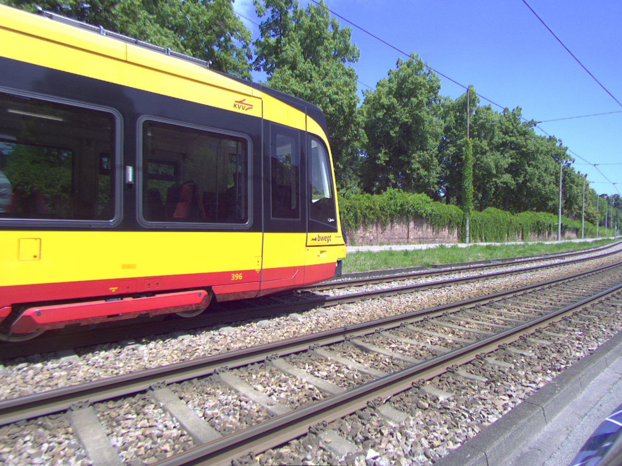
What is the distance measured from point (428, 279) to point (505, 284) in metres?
1.99

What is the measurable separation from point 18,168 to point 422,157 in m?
30.9

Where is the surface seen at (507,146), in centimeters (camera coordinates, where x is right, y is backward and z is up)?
(2423, -4756, 1024)

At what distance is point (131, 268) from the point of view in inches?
174

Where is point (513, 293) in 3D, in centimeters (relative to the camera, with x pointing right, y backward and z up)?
(470, -902, -135)

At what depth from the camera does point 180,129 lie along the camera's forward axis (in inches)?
184

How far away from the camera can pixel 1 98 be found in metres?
3.56

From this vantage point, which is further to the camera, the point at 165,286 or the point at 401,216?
the point at 401,216

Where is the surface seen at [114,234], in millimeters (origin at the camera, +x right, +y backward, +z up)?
(-2177, -4251, -17)

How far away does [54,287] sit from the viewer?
3.91 meters

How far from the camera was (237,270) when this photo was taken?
529 cm

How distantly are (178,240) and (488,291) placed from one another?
298 inches

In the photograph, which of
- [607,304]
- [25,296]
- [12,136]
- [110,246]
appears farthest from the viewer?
[607,304]

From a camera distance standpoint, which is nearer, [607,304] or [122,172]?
[122,172]

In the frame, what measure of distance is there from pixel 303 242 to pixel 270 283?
88 centimetres

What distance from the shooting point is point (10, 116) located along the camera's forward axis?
5213mm

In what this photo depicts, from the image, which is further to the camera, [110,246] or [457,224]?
[457,224]

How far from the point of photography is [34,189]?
3878 mm

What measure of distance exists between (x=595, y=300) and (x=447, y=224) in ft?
75.7

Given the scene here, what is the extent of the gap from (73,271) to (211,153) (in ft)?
12.7

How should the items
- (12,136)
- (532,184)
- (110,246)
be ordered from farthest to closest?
(532,184)
(12,136)
(110,246)

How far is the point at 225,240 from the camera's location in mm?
5162

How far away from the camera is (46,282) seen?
3.88 m
